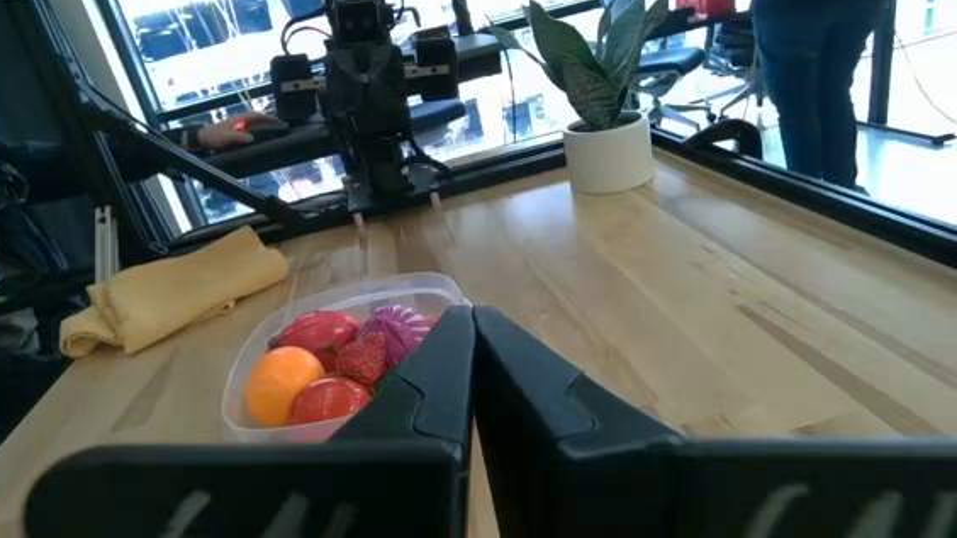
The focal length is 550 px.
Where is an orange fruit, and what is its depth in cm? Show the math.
Pixel: (287, 369)
Edges: (253, 416), (306, 349)
Size in pixels = √((306 − 253)² + (416 − 349)²) = 85 px
Physical size ≈ 5.3 cm
Distance = focal length × physical size ÷ size in pixels = 550 × 5.3 ÷ 85 = 34.3 cm
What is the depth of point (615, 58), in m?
0.631
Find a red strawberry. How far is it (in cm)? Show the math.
Pixel: (363, 357)
Edges: (336, 359), (384, 359)
Size in pixels = 384 − 336 = 48 px
Physical size ≈ 3.2 cm
Distance = focal length × physical size ÷ size in pixels = 550 × 3.2 ÷ 48 = 36.7 cm
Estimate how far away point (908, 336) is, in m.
0.339
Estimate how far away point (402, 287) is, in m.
0.469
